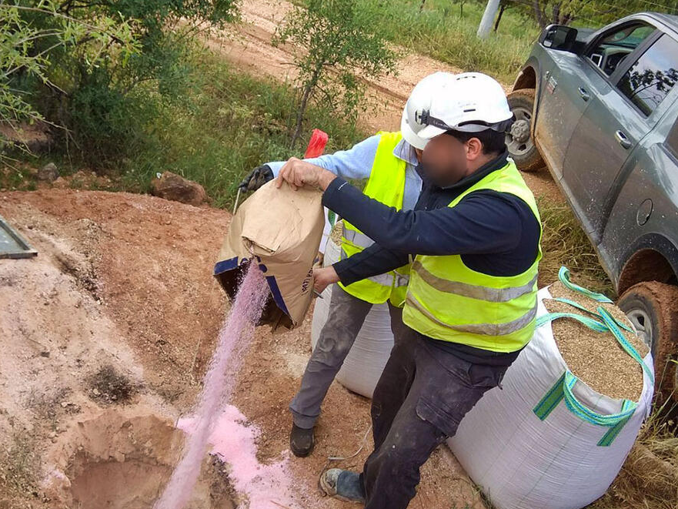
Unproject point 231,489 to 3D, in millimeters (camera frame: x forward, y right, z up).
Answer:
(3500, -514, -1116)

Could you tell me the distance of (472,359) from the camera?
273cm

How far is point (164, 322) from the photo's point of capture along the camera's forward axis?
422 cm

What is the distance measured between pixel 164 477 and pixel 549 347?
205cm

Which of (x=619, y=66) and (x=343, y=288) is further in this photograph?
(x=619, y=66)

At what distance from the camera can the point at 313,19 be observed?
6.81 m

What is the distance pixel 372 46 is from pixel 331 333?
4.10 meters

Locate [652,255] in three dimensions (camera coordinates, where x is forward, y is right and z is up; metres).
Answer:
(4.44, 1.86, 0.00)

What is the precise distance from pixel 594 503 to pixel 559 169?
2.94 meters

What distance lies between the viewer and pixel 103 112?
5654 mm

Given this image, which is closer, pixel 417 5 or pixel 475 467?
pixel 475 467

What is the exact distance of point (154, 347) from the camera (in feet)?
13.3

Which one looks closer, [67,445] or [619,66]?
[67,445]

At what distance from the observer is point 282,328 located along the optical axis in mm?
3203

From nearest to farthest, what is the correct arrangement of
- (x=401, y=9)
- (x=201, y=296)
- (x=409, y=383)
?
(x=409, y=383)
(x=201, y=296)
(x=401, y=9)

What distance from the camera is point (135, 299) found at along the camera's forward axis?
13.9 ft

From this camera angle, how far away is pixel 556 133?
6034 millimetres

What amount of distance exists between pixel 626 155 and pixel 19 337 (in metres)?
3.78

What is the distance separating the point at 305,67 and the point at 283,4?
235 inches

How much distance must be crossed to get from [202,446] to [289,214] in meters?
1.44

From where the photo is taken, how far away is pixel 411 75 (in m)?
10.9

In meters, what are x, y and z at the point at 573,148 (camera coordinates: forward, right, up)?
(5.61, 1.77, 0.80)

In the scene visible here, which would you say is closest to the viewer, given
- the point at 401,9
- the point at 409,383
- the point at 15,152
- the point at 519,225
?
the point at 519,225
